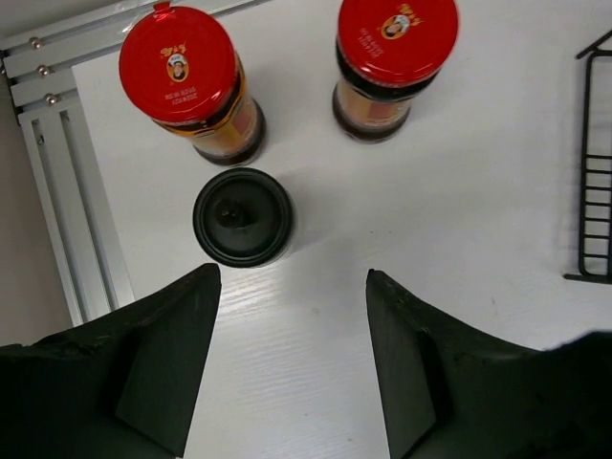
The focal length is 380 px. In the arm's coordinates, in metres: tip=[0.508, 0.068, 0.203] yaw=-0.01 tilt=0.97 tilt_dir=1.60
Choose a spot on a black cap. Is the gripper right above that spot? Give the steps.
Black cap: at (243, 210)
Spot straight below the gripper: (310, 269)
Offset right in the image: about -0.033 m
Offset up in the image: about 0.035 m
Image right, in the arm's axes = (cos(yaw), sin(yaw)) = (cos(-0.01), sin(-0.01)) = (1.000, -0.010)
Image up, in the arm's axes = (-sin(yaw), cos(yaw)) = (0.010, 1.000)
Move = offset right * image right + offset up * image up = -0.033 * (1.000, -0.010) + 0.035 * (0.010, 1.000) = (-0.033, 0.035) m
New position = tip + move = (0.508, 0.068) + (-0.033, 0.035) = (0.475, 0.103) m
Length of the move = sqrt((-0.033)^2 + 0.035^2) = 0.048 m
Lined up (within 0.02 m)? 0.048 >= 0.02, so no
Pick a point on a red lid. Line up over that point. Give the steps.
Red lid: at (177, 59)
Spot straight below the gripper: (310, 269)
Offset right in the image: about -0.067 m
Offset up in the image: about 0.115 m
Image right, in the arm's axes = (cos(yaw), sin(yaw)) = (cos(-0.01), sin(-0.01)) = (1.000, -0.010)
Image up, in the arm's axes = (-sin(yaw), cos(yaw)) = (0.010, 1.000)
Move = offset right * image right + offset up * image up = -0.067 * (1.000, -0.010) + 0.115 * (0.010, 1.000) = (-0.066, 0.116) m
New position = tip + move = (0.508, 0.068) + (-0.066, 0.116) = (0.442, 0.184) m
Length of the move = sqrt((-0.066)^2 + 0.116^2) = 0.133 m
Lined up before moving (within 0.02 m)? 0.133 >= 0.02, so no
